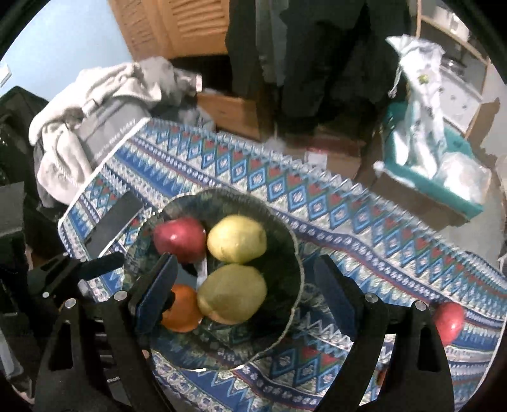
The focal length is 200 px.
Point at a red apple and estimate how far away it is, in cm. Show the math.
Position in the image: (182, 238)
Edges: (174, 219), (186, 263)
Span in the image = √((186 - 174)² + (263 - 219)²) = 46 px
Actual span ≈ 5.9 cm
Distance from the camera = focal length × actual span / span in the image = 200 × 5.9 / 46 = 25.7 cm
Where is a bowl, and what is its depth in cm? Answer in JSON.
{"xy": [214, 346], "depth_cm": 20.6}
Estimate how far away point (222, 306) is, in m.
0.185
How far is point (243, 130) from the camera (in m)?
0.829
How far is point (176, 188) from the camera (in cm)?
35.2
